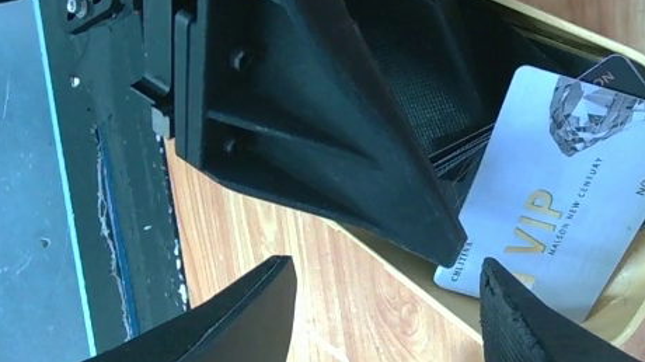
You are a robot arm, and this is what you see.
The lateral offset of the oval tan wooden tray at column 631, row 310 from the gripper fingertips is 7.3 centimetres to the right.
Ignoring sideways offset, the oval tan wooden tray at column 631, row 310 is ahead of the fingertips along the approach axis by 0.7 centimetres.
